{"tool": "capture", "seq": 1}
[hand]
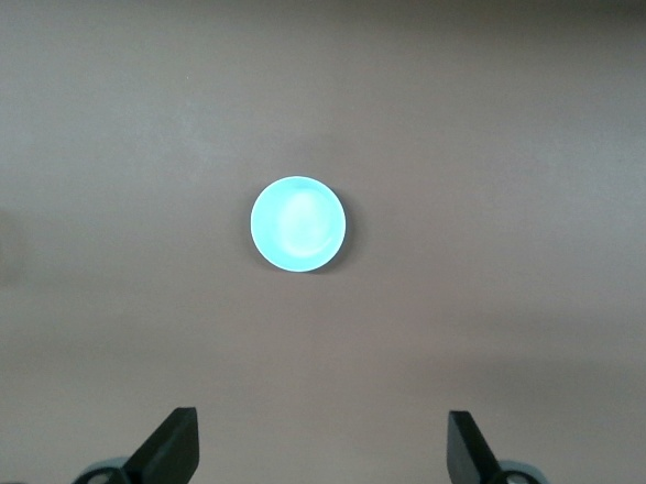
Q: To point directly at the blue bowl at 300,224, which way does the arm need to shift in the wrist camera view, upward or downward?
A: up
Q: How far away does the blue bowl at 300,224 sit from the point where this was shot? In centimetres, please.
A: 57.7 centimeters
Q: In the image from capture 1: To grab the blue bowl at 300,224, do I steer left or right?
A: left
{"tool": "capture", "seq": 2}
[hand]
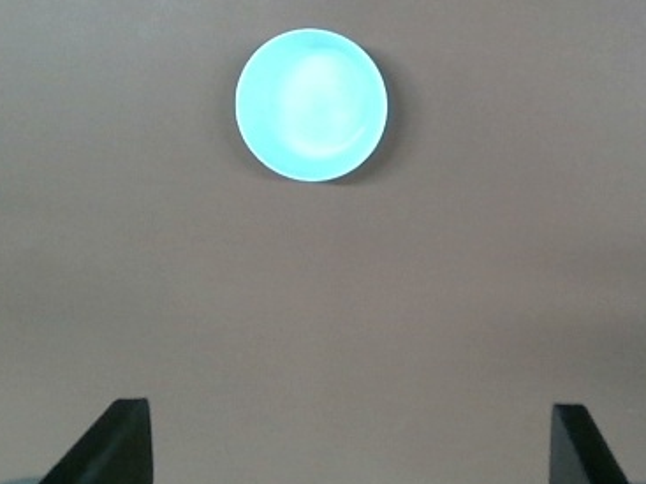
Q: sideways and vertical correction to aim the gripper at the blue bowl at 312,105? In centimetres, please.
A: left by 6.1 centimeters, up by 6.8 centimeters
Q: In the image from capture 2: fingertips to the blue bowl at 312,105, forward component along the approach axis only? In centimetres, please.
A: 42.4 centimeters
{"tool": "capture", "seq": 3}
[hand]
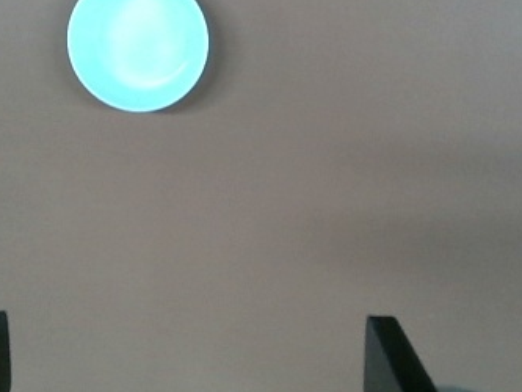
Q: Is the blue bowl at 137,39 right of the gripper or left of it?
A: left
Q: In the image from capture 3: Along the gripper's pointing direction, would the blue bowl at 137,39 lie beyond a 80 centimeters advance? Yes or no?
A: no
